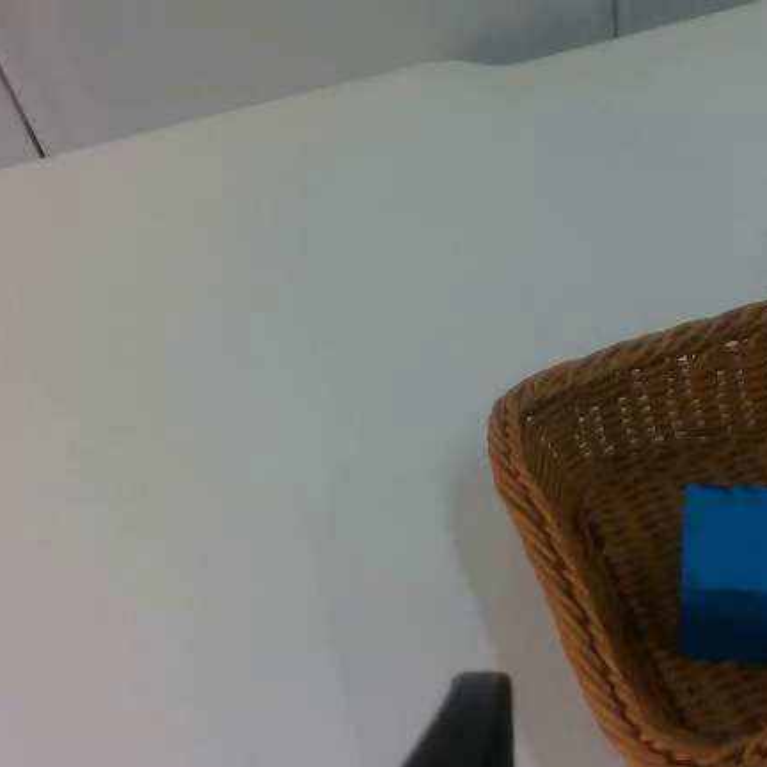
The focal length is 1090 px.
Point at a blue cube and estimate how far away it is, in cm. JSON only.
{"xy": [753, 560], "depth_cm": 39.5}
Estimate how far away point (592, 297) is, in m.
0.58
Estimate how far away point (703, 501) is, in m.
0.41
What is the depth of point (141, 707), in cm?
44.0
